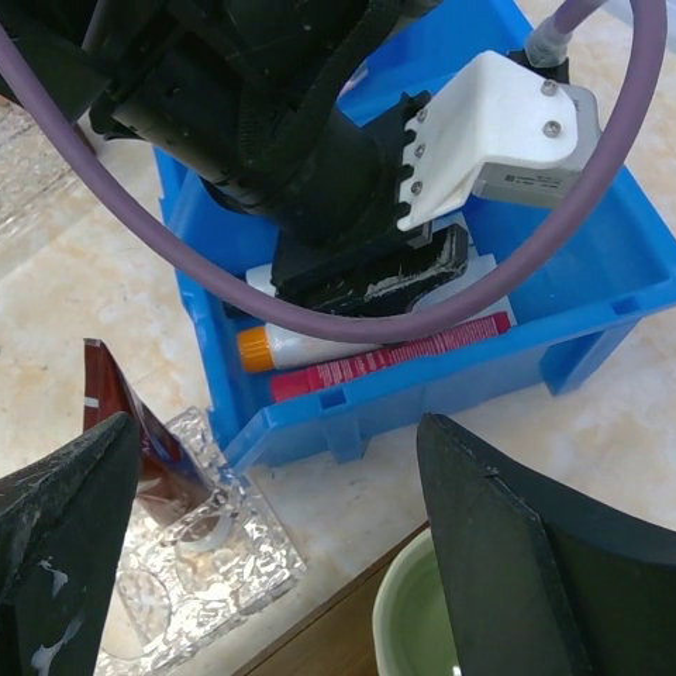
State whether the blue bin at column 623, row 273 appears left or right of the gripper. right
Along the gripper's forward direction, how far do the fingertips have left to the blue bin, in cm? 14.0 cm
